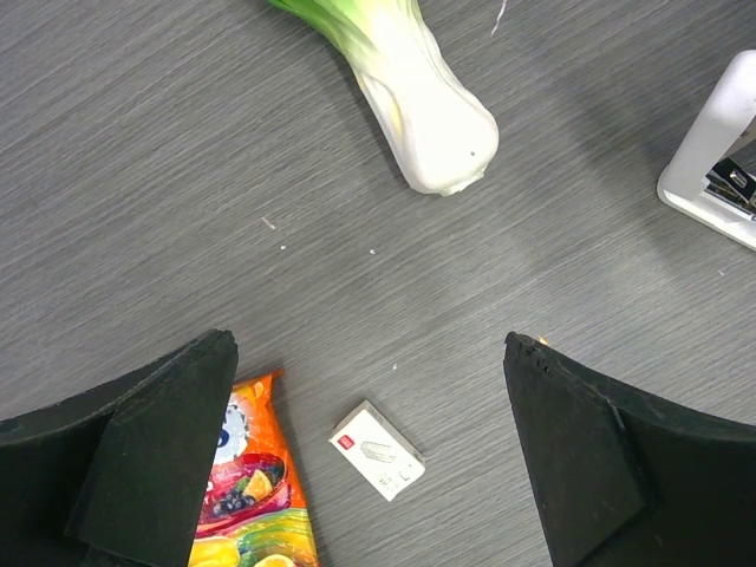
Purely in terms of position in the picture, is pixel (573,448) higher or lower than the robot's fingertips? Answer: Lower
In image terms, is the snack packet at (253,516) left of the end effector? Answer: Yes
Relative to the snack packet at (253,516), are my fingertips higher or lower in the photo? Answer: Higher
